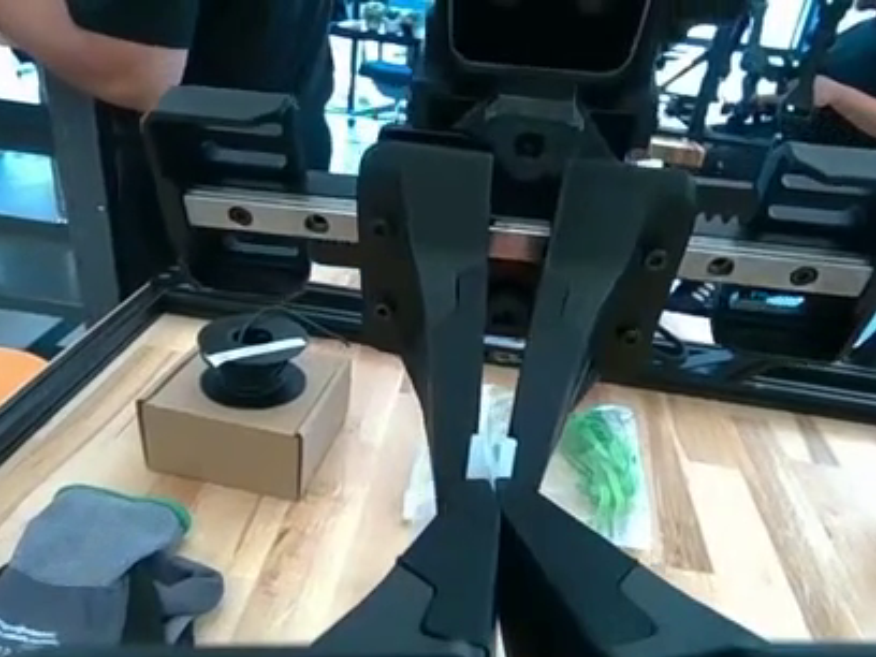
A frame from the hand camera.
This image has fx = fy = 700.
Q: Distance, please: fingertips to the small cardboard box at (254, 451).
A: 0.336 metres.
